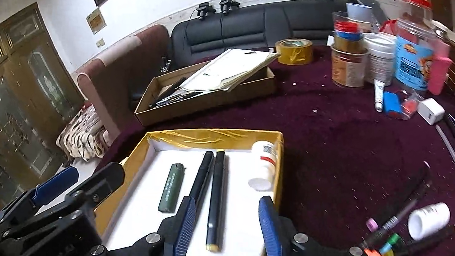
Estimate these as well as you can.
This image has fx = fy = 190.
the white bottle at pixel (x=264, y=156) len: 2.5 inches.
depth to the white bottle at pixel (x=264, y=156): 8.9 inches.
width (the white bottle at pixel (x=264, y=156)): 1.1 inches.
